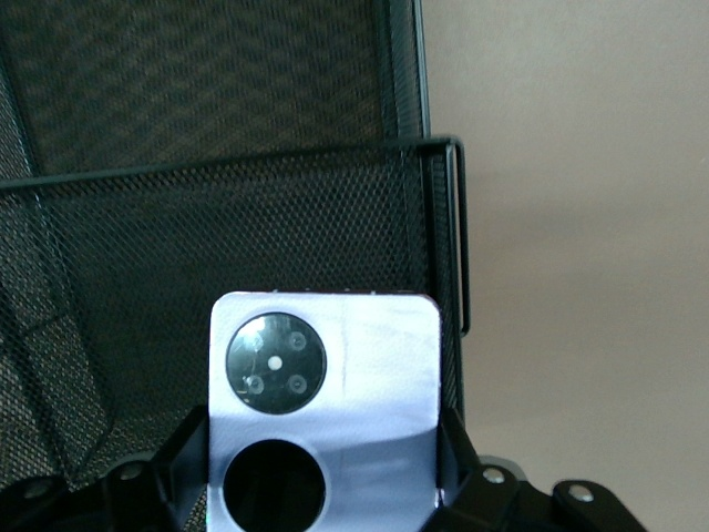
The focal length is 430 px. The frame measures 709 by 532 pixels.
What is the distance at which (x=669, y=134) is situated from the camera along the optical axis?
1.051 ft

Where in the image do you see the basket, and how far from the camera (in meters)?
(222, 222), 0.304 meters

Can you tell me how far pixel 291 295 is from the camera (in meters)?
0.144

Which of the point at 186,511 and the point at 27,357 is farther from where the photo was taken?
the point at 27,357

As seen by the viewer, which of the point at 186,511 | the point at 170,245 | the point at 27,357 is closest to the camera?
the point at 186,511

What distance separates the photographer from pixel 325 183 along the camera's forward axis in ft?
0.998

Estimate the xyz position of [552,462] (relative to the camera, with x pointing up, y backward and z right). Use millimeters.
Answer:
(-180, -392, 180)

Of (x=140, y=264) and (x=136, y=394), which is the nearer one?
(x=140, y=264)

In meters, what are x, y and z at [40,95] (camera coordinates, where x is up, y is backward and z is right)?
(0.111, -0.274, -0.204)

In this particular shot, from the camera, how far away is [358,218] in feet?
1.020

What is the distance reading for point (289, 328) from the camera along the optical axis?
0.143 meters

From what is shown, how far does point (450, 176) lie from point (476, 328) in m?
0.210

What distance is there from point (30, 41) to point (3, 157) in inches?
3.03

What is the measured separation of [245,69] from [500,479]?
27.6cm

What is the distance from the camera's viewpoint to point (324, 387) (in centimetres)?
14.3

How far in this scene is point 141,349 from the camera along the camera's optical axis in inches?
12.73

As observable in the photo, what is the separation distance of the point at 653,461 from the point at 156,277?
470 millimetres

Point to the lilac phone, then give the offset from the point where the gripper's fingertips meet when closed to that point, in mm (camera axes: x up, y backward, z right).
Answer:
(326, 410), offset (12, 21, 1)

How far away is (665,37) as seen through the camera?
30.2cm
